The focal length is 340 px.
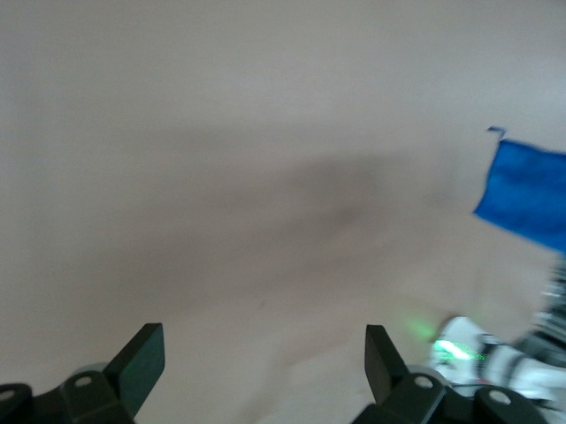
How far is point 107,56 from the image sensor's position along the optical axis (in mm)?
443

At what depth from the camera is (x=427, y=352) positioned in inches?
41.40

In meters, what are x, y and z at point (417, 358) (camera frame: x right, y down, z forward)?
(0.400, 0.432, 1.031)

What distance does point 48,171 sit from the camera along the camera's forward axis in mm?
439

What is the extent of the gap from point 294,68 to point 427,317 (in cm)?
80.0

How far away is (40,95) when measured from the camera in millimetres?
417

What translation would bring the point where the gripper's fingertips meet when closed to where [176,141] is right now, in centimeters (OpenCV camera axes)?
(-15.4, -17.4, 35.0)

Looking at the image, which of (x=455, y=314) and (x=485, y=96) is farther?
(x=455, y=314)

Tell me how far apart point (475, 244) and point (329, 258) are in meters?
0.578

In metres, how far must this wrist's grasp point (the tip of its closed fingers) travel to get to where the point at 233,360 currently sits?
0.559

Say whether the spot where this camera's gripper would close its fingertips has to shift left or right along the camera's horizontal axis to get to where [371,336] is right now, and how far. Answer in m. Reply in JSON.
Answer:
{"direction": "right", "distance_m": 0.045}

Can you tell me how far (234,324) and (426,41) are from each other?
71.5 centimetres

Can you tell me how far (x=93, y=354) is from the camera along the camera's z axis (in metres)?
0.525

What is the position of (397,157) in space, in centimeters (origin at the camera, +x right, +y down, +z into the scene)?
(25.2, -13.1, 77.3)

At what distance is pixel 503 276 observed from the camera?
120.4 cm

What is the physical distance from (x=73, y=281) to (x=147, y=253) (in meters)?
0.105

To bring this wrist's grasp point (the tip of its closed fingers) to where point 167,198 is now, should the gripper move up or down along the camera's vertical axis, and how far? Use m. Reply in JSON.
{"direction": "up", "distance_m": 0.089}

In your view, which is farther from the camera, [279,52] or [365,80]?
[365,80]

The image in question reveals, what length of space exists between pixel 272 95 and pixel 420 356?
2.921 ft

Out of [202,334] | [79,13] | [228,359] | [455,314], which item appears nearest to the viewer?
[79,13]

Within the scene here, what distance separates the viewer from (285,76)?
0.581 meters

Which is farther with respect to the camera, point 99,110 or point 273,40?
point 273,40

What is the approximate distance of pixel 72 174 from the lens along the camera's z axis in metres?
0.455

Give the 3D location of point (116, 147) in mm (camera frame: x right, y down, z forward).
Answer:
(-236, -95, 474)

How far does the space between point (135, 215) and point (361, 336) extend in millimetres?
621

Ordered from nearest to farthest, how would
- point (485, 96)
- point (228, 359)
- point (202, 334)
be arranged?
point (202, 334) < point (228, 359) < point (485, 96)

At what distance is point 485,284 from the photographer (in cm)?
114.6
